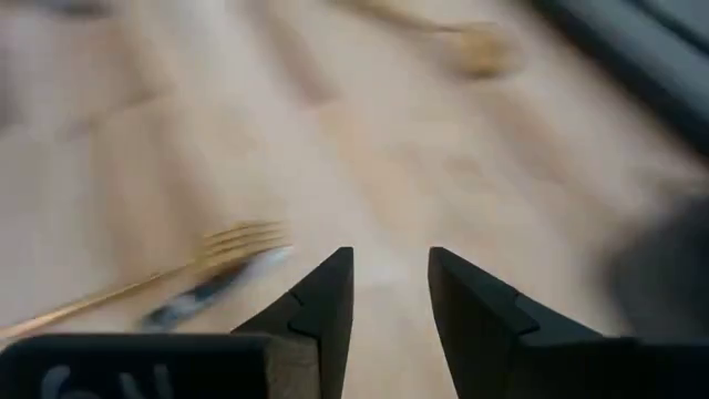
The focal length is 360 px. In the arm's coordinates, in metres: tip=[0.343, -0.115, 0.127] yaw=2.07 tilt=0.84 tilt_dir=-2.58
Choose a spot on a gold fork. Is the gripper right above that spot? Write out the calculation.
Gold fork: pixel (252, 237)
Spot straight below the gripper: (395, 325)
Offset right in the picture ≈ -0.096 m
Offset up in the picture ≈ 0.057 m
Picture right, in the arm's axes = (cos(yaw), sin(yaw)) = (cos(2.07), sin(2.07)) = (-0.479, 0.878)
Picture up, in the arm's axes = (-sin(yaw), cos(yaw)) = (-0.878, -0.479)
Move = offset right × picture right + offset up × picture up = -0.096 × (-0.479, 0.878) + 0.057 × (-0.878, -0.479) = (-0.004, -0.112) m
Goal = tip + move = (0.343, -0.115) + (-0.004, -0.112) = (0.339, -0.227) m
Length of the move = √((-0.004)² + (-0.112)²) = 0.112 m
Lined up (within 0.02 m)? 0.112 ≥ 0.02, so no
